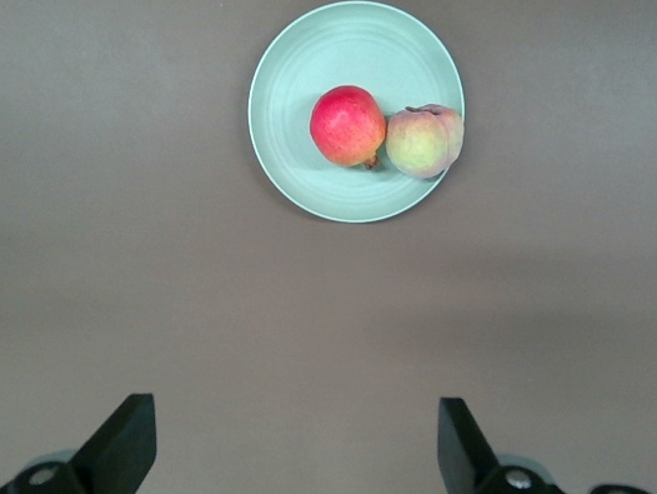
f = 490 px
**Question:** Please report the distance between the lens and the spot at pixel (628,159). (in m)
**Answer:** roughly 0.527 m

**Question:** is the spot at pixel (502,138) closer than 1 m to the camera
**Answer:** yes

